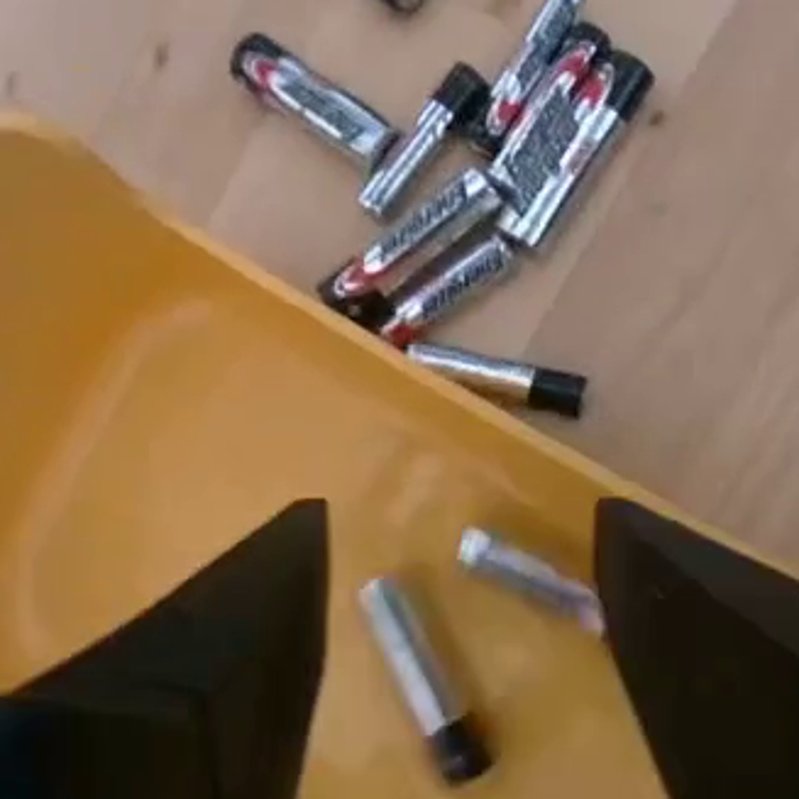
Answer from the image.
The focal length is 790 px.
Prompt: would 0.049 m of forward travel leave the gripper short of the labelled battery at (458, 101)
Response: yes

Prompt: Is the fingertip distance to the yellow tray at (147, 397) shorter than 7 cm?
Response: no

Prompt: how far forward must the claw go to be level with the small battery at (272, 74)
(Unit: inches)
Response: approx. 5.2 in

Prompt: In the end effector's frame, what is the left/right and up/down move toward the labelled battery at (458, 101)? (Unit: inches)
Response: right 0.3 in; up 2.3 in

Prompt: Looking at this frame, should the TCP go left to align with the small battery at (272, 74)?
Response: yes

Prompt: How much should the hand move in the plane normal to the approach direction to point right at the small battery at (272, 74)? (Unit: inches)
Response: left 1.7 in; up 2.6 in

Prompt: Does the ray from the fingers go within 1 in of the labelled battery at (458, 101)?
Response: no

